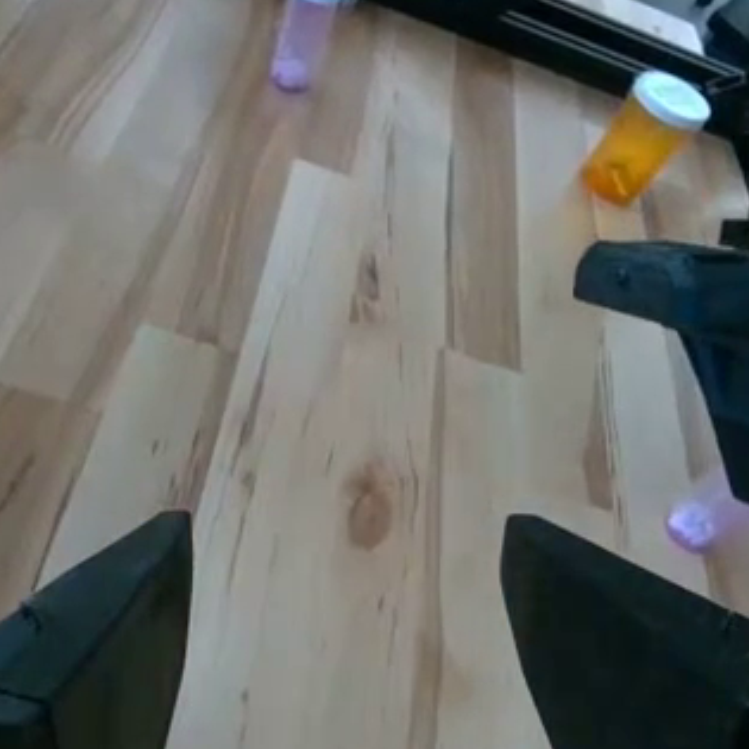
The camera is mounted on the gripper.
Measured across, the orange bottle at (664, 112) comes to 1.6 in.
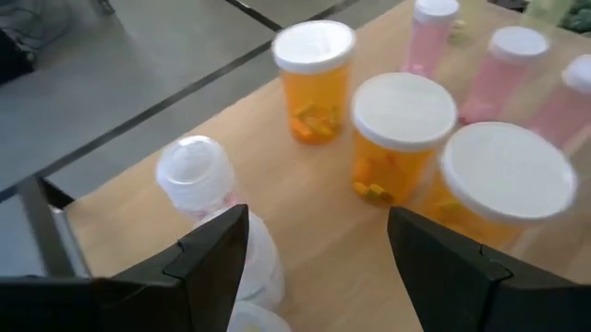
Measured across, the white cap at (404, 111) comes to 1.8 in.
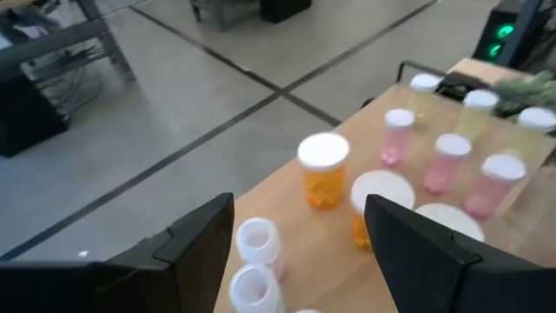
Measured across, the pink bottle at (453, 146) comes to 1.1 in.
